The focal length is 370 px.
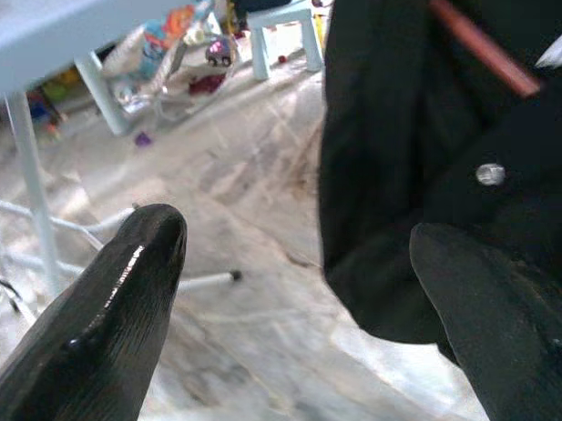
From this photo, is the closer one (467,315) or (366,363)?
(467,315)

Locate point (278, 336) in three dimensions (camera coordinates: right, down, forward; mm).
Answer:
(-6, 300, 880)

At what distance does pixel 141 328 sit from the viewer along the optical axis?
0.069 m

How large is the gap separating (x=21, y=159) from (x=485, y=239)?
0.657 metres

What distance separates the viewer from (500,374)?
6.9cm

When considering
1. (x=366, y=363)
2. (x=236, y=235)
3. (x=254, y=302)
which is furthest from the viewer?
(x=236, y=235)

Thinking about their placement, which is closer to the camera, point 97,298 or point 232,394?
point 97,298

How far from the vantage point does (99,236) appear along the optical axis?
47.07 inches

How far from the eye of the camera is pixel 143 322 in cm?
6.9

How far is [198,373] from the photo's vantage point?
0.859 metres

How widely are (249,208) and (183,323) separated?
40.5 cm

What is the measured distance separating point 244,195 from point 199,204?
0.157m

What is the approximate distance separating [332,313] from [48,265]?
60.4 cm

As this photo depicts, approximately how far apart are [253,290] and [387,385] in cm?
38.9

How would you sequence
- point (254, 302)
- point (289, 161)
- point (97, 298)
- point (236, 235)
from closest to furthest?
1. point (97, 298)
2. point (254, 302)
3. point (236, 235)
4. point (289, 161)

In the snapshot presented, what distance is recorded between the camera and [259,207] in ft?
3.875

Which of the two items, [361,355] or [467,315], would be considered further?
[361,355]

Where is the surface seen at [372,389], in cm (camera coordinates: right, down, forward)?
(19.2, 37.4, 77.4)

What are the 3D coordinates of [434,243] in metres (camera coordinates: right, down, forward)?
(0.038, 0.008, 0.091)

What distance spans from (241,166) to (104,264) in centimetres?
128.5

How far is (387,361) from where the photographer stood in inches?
31.80

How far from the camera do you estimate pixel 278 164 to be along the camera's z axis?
1316 millimetres

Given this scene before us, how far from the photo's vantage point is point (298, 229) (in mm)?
1092
